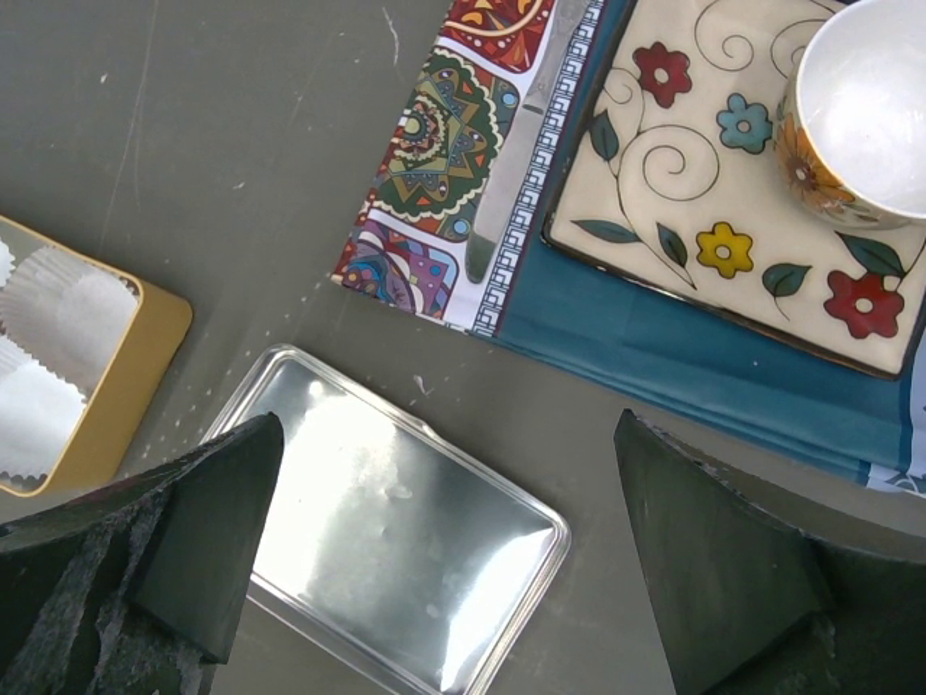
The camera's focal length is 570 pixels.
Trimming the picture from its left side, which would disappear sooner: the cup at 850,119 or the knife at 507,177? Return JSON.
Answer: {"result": "the knife"}
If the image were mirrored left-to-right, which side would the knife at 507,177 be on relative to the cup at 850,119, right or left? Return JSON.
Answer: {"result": "right"}
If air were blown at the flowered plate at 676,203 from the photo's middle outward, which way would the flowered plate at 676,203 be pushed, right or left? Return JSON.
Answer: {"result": "right"}
